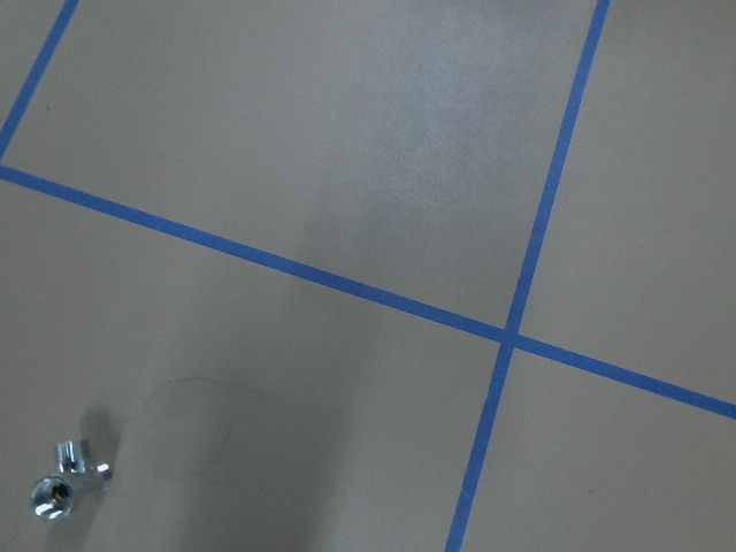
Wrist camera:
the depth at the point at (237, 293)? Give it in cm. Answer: 38.4
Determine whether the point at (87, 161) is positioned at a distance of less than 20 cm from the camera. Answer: No.
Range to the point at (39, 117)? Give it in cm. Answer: 40.1
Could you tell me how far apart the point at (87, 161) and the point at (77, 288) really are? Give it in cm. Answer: 9.6
